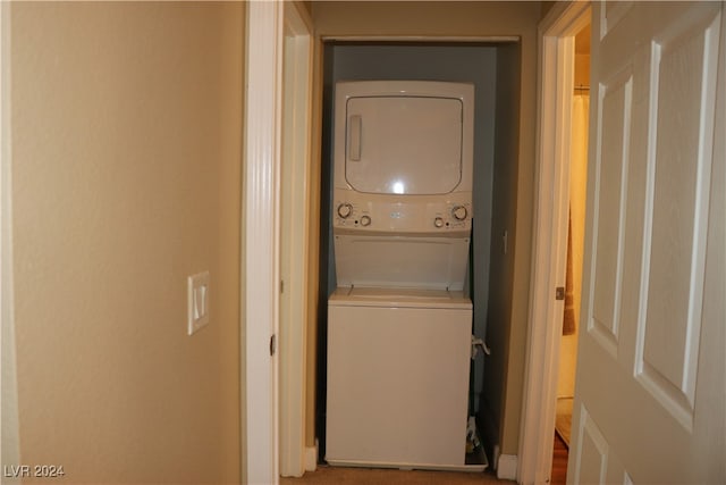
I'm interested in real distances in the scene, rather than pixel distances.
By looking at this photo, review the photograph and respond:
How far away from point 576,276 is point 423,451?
4.64ft

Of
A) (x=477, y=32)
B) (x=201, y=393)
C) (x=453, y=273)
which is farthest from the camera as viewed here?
(x=453, y=273)

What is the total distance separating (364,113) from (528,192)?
839mm

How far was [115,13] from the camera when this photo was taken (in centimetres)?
61

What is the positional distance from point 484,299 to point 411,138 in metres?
1.19

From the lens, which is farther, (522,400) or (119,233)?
(522,400)

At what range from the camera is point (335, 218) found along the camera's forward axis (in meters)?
2.26

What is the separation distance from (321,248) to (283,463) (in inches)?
41.3

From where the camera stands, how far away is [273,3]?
3.54 ft

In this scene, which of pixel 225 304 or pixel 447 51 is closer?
pixel 225 304

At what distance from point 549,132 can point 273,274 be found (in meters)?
1.38

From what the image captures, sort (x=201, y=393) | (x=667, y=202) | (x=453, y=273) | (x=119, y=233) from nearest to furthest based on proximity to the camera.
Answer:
(x=119, y=233), (x=667, y=202), (x=201, y=393), (x=453, y=273)

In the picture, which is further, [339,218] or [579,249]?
[579,249]

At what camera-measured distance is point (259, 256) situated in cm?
110

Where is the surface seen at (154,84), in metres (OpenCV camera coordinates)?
(-0.32, -0.24, 0.72)

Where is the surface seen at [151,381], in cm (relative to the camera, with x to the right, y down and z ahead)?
(-34, 22, 74)

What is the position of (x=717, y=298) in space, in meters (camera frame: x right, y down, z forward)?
(0.46, 0.07, 0.61)

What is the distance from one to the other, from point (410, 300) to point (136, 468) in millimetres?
1587

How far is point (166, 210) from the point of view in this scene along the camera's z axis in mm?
763

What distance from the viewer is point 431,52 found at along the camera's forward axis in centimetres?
282

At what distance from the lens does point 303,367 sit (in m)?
2.09

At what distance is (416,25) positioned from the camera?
2.06m

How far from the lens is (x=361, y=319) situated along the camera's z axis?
2182mm
